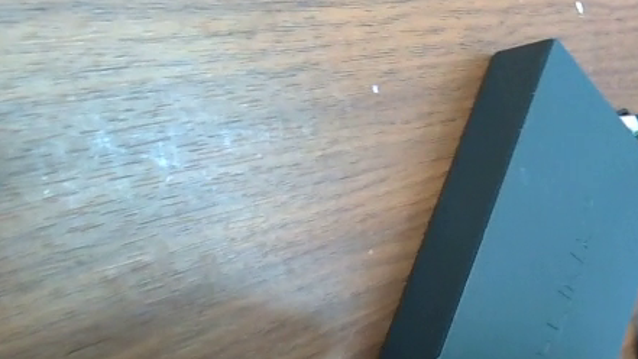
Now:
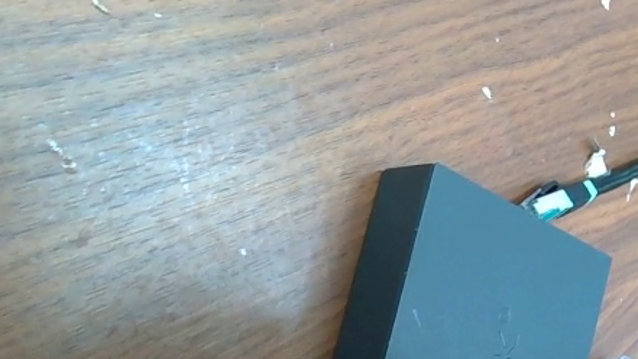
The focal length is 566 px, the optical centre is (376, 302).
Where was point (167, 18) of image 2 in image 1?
out of view
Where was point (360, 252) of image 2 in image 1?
[467, 121]
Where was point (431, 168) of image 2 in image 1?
[550, 45]
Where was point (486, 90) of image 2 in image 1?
[579, 5]
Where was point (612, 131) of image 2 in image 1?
out of view
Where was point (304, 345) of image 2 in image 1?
[413, 194]
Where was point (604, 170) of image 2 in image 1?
out of view
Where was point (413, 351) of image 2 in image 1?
[518, 204]
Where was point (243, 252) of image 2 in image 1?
[376, 89]
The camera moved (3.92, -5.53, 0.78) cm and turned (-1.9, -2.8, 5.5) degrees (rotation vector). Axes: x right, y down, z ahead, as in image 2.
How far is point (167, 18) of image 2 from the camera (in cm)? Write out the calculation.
Match in image 1: out of view, so can't triangulate
Depth by eye ≈ 13.9 cm
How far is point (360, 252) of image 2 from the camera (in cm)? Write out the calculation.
Match in image 1: (467, 121)
Lens distortion: small
Corrected for the turn = (467, 121) rotated by (1.9, 2.8, -5.5) degrees = (478, 89)
Parallax in y = 89 − 252 = -163 px
Pixels from centre = 89 − 302 = -213 px
Depth = (focal length × move down − pixels from centre × move ahead) / parallax = (566 × (-5.53) − (-213) × 0.78) / (-163) = (-3129.98 − (-166.14)) / (-163) = -2963.84 / (-163) = 18.2 cm
